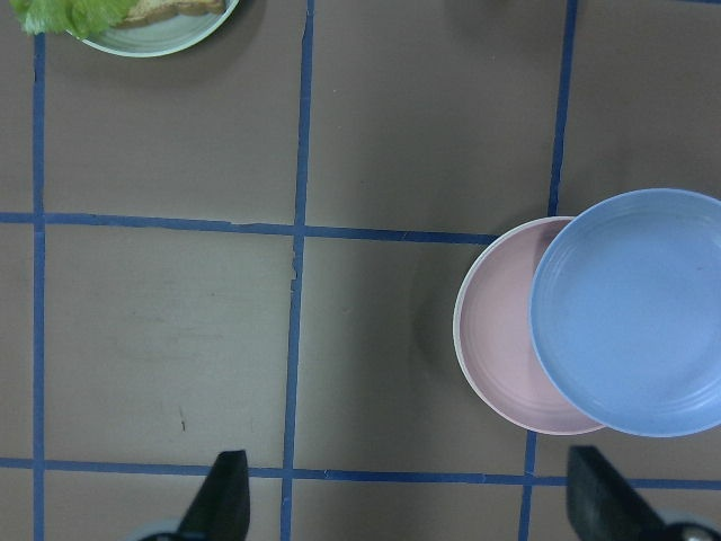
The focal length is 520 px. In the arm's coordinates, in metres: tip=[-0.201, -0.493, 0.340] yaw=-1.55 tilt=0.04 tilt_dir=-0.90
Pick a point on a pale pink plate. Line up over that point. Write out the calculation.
Pale pink plate: at (501, 366)
Where the gripper would land: (364, 302)
Gap right in the image: about 0.132 m
Gap up in the image: about -0.064 m
Image right, in the arm's axes = (cos(yaw), sin(yaw)) = (cos(-1.55), sin(-1.55)) = (0.021, -1.000)
Image up, in the arm's axes = (-sin(yaw), cos(yaw)) = (1.000, 0.021)
Move = gap right * image right + gap up * image up = 0.132 * (0.021, -1.000) + (-0.064) * (1.000, 0.021) = (-0.061, -0.133) m
Target = tip + move = (-0.201, -0.493) + (-0.061, -0.133) = (-0.262, -0.626) m
Length of the move = sqrt((-0.061)^2 + (-0.133)^2) = 0.146 m
Lined up before the move (within 0.02 m)? 0.146 >= 0.02, so no
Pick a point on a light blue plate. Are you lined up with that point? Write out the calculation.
Light blue plate: at (624, 312)
Where the gripper would land: (364, 302)
Gap right in the image: about 0.242 m
Gap up in the image: about -0.010 m
Image right, in the arm's axes = (cos(yaw), sin(yaw)) = (cos(-1.55), sin(-1.55)) = (0.021, -1.000)
Image up, in the arm's axes = (-sin(yaw), cos(yaw)) = (1.000, 0.021)
Move = gap right * image right + gap up * image up = 0.242 * (0.021, -1.000) + (-0.010) * (1.000, 0.021) = (-0.005, -0.242) m
Target = tip + move = (-0.201, -0.493) + (-0.005, -0.242) = (-0.206, -0.735) m
Length of the move = sqrt((-0.005)^2 + (-0.242)^2) = 0.242 m
Lined up (within 0.02 m)? 0.242 >= 0.02, so no
